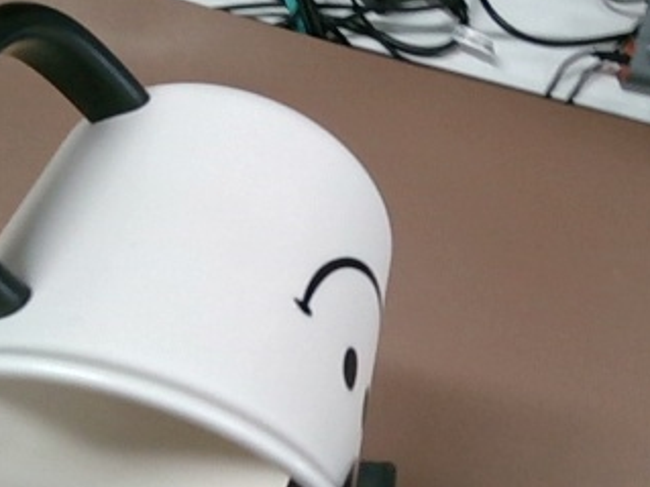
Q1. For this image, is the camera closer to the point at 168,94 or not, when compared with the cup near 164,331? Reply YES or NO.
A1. NO

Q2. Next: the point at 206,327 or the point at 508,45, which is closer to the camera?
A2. point at 206,327

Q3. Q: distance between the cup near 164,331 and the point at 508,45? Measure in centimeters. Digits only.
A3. 47.2

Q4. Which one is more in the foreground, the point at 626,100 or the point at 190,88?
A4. point at 190,88

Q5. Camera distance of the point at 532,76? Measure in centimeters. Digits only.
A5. 53.7

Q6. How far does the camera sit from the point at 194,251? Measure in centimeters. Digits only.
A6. 13.7

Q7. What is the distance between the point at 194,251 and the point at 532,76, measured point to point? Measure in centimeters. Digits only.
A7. 44.9

